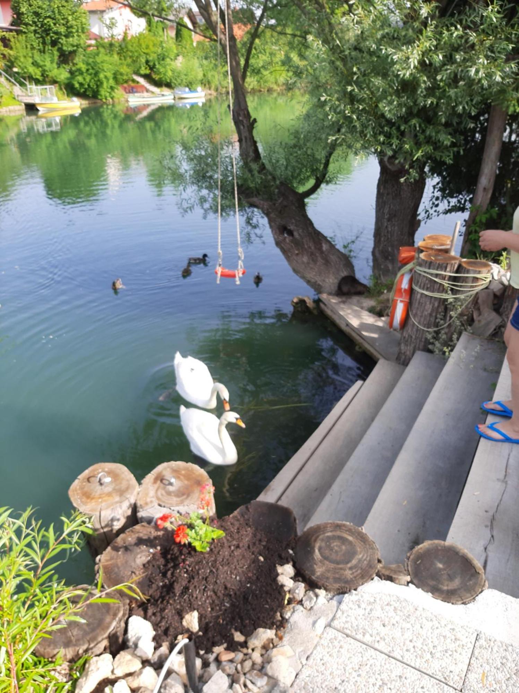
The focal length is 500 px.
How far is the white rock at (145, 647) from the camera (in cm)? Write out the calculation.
Endpoints: (151, 639), (139, 657)
Actual size ≈ 10.3 cm
Size in pixels = √((151 − 139)² + (657 − 639)²) = 22 px
Depth = focal length × actual size / size in pixels = 500 × 10.3 / 22 = 234.1 cm
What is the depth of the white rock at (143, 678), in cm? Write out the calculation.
Endpoints: (125, 678), (157, 678)
Actual size ≈ 14.5 cm
Size in pixels = 157 − 125 = 32 px
Depth = focal length × actual size / size in pixels = 500 × 14.5 / 32 = 226.6 cm
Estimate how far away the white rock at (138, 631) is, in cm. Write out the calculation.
Endpoints: (133, 615), (133, 647)
Actual size ≈ 15.9 cm
Size in pixels = 647 − 615 = 32 px
Depth = focal length × actual size / size in pixels = 500 × 15.9 / 32 = 248.4 cm
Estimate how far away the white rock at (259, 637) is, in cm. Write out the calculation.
Endpoints: (247, 647), (274, 629)
Actual size ≈ 15.9 cm
Size in pixels = √((274 − 247)² + (647 − 629)²) = 32 px
Depth = focal length × actual size / size in pixels = 500 × 15.9 / 32 = 248.4 cm
